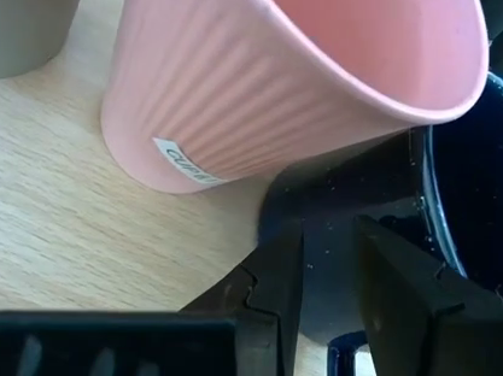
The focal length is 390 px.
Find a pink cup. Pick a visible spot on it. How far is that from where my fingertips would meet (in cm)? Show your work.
Where the fingertips would meet: pixel (320, 231), depth ≈ 11.0 cm
Pink cup: pixel (300, 48), depth ≈ 5.7 cm
Ahead = object depth − fingertip depth = 5.7 − 11.0 = -5.3 cm
Right of the fingertips ≈ -0.8 cm
Down from the fingertips ≈ -3.6 cm
Distance = √(ahead² + right² + down²) = √((-5.3)² + (-0.8)² + (-3.6)²) = 6.5 cm
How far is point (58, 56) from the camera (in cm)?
13.7
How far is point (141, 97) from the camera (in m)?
0.10
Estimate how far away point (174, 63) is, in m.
0.08
